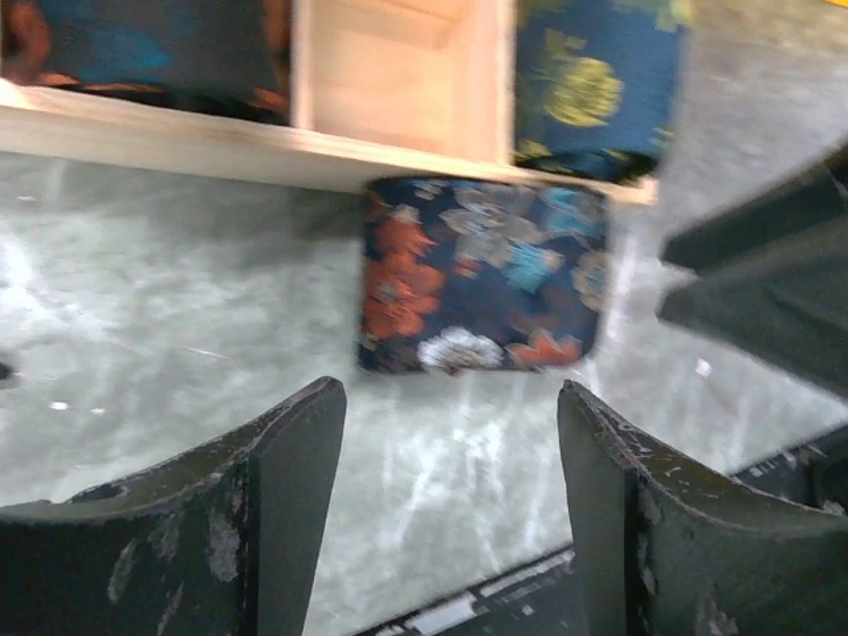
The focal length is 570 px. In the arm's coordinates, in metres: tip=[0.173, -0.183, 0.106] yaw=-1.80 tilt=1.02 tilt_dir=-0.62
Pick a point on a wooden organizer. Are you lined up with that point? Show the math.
Wooden organizer: pixel (402, 92)
Going straight down, the gripper lands at: (352, 371)
Error right in the image ~ 0.029 m
Error up in the image ~ 0.120 m
Image right, in the arm's axes = (cos(yaw), sin(yaw)) = (cos(-1.80), sin(-1.80)) = (-0.227, -0.974)
Image up, in the arm's axes = (-sin(yaw), cos(yaw)) = (0.974, -0.227)
Move = error right * image right + error up * image up = 0.029 * (-0.227, -0.974) + 0.120 * (0.974, -0.227) = (0.110, -0.055) m
Goal = tip + move = (0.173, -0.183) + (0.110, -0.055) = (0.283, -0.238) m
Length of the move = sqrt(0.110**2 + (-0.055)**2) = 0.123 m
Lined up (within 0.02 m)? 0.123 >= 0.02, so no
